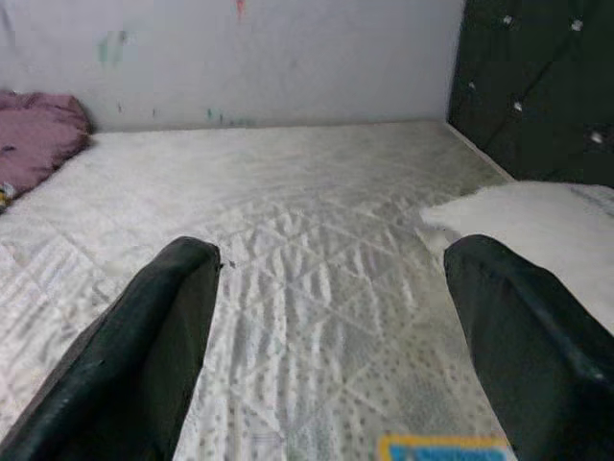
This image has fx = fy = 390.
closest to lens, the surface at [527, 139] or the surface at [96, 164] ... the surface at [527, 139]
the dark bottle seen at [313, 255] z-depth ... no dark bottle in view
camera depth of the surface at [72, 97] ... 49.6 inches
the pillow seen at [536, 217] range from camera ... 20.7 inches
